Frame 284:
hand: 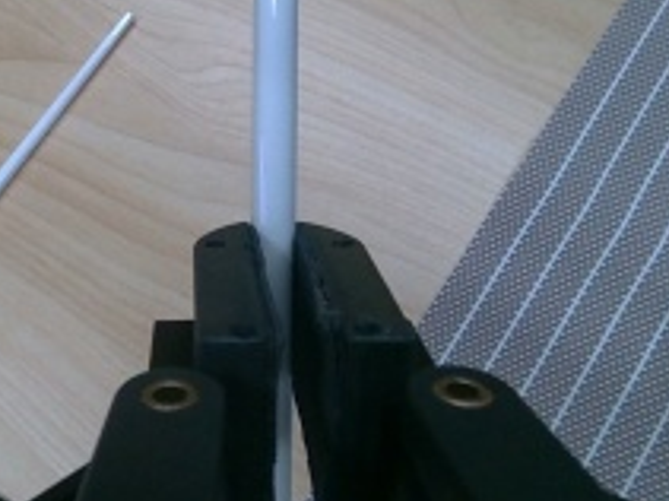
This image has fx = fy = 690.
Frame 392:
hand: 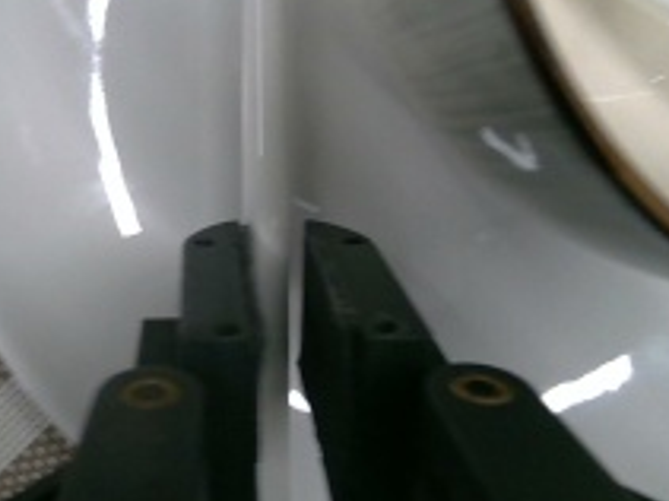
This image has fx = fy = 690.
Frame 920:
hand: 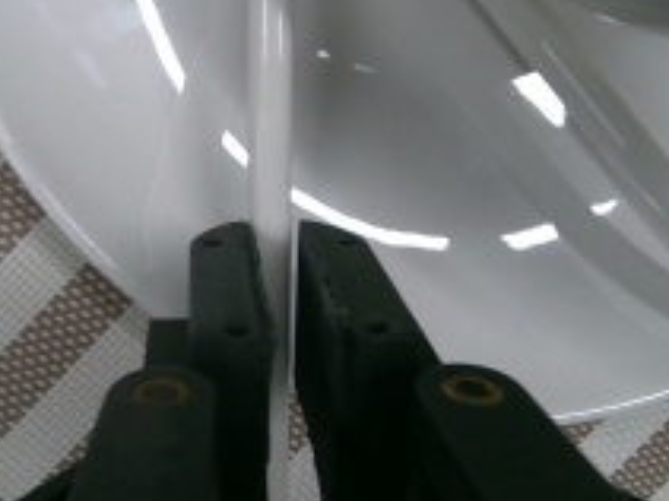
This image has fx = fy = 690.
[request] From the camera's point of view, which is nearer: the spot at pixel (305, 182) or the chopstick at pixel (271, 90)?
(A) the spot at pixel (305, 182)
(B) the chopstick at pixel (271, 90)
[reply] B
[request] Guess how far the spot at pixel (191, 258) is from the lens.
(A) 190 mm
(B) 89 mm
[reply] B
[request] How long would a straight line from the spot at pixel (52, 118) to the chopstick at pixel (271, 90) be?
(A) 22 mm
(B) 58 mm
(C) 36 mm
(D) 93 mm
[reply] C
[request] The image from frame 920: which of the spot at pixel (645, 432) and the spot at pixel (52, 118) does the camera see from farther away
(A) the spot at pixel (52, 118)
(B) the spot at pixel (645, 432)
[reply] B
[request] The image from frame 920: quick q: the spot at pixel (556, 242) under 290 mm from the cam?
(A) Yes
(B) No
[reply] A
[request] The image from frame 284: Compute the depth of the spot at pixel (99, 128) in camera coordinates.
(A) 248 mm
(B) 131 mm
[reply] A
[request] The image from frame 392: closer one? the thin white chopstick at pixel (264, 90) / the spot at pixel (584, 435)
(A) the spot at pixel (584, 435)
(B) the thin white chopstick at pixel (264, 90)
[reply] B
